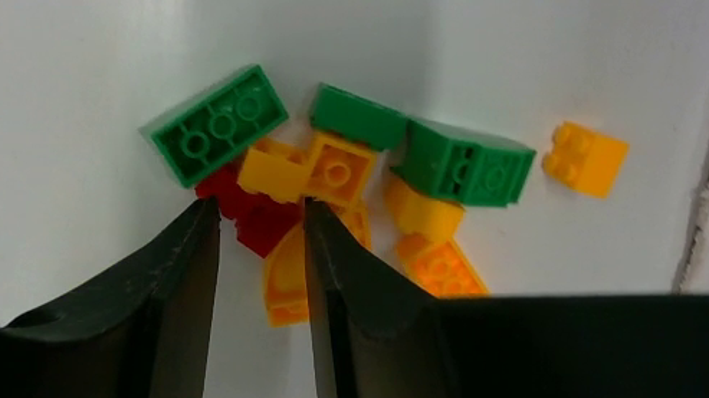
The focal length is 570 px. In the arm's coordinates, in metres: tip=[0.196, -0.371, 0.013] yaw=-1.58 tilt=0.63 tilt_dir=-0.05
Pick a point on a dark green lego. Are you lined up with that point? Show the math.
Dark green lego: at (472, 168)
Going straight down, the gripper lands at: (259, 214)
Error right in the image ≈ 0.053 m
Error up in the image ≈ 0.013 m
Image right, in the arm's axes = (cos(yaw), sin(yaw)) = (cos(-1.58), sin(-1.58)) = (-0.009, -1.000)
Image up, in the arm's axes = (-sin(yaw), cos(yaw)) = (1.000, -0.009)
Move = error right × image right + error up × image up = 0.053 × (-0.009, -1.000) + 0.013 × (1.000, -0.009) = (0.013, -0.053) m
New position = tip + move = (0.196, -0.371) + (0.013, -0.053) = (0.209, -0.424) m
Length of the move = √(0.013² + (-0.053)²) = 0.055 m
Lined up (within 0.02 m)? 0.055 ≥ 0.02, so no
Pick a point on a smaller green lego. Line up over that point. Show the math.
Smaller green lego: at (344, 114)
Going straight down, the gripper lands at: (259, 214)
Error right in the image ≈ 0.022 m
Error up in the image ≈ 0.026 m
Image right, in the arm's axes = (cos(yaw), sin(yaw)) = (cos(-1.58), sin(-1.58)) = (-0.009, -1.000)
Image up, in the arm's axes = (-sin(yaw), cos(yaw)) = (1.000, -0.009)
Move = error right × image right + error up × image up = 0.022 × (-0.009, -1.000) + 0.026 × (1.000, -0.009) = (0.026, -0.022) m
New position = tip + move = (0.196, -0.371) + (0.026, -0.022) = (0.222, -0.393) m
Length of the move = √(0.026² + (-0.022)²) = 0.034 m
Lined up before the move (within 0.02 m)? 0.034 ≥ 0.02, so no
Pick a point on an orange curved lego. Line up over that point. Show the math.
Orange curved lego: at (417, 214)
Going straight down, the gripper lands at: (259, 214)
Error right in the image ≈ 0.041 m
Error up in the image ≈ 0.000 m
Image right, in the arm's axes = (cos(yaw), sin(yaw)) = (cos(-1.58), sin(-1.58)) = (-0.009, -1.000)
Image up, in the arm's axes = (-sin(yaw), cos(yaw)) = (1.000, -0.009)
Move = error right × image right + error up × image up = 0.041 × (-0.009, -1.000) + 0.000 × (1.000, -0.009) = (0.000, -0.041) m
New position = tip + move = (0.196, -0.371) + (0.000, -0.041) = (0.196, -0.412) m
Length of the move = √(0.000² + (-0.041)²) = 0.041 m
Lined up before the move (within 0.02 m)? 0.041 ≥ 0.02, so no
